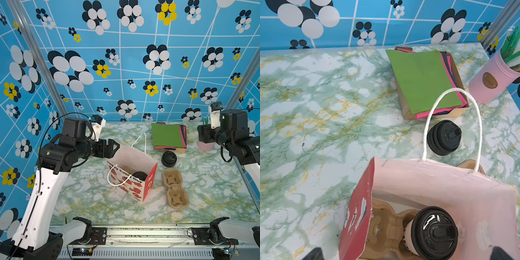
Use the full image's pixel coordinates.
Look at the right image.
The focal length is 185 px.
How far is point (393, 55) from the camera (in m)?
0.532
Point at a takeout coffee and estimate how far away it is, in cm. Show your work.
Pixel: (430, 234)
Opposite edges: (412, 220), (455, 248)
Span in the image = √((455 - 412)² + (248 - 220)²) = 51 px
Physical span ≈ 8.6 cm
Distance from the camera = focal length × physical span / span in the image = 185 × 8.6 / 51 = 31.2 cm
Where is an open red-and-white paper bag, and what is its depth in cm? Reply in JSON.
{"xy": [445, 180], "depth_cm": 29.3}
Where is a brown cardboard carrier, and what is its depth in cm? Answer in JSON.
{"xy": [388, 229], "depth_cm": 39.5}
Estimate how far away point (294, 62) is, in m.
0.501
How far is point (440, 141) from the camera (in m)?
0.510
